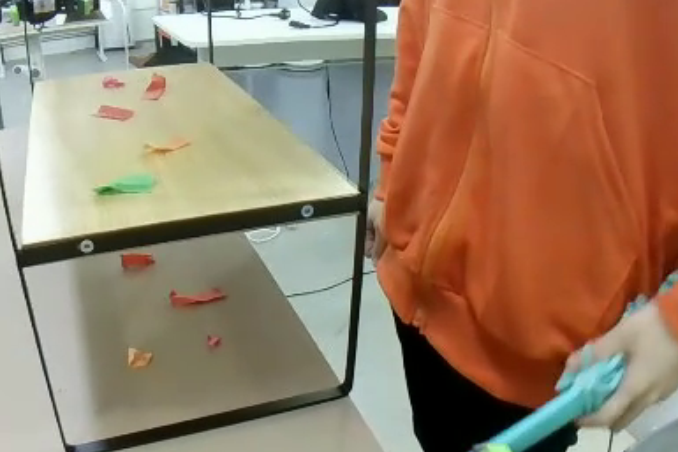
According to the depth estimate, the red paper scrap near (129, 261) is 63.5 centimetres from the camera.
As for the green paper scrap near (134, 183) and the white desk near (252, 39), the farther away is the white desk.
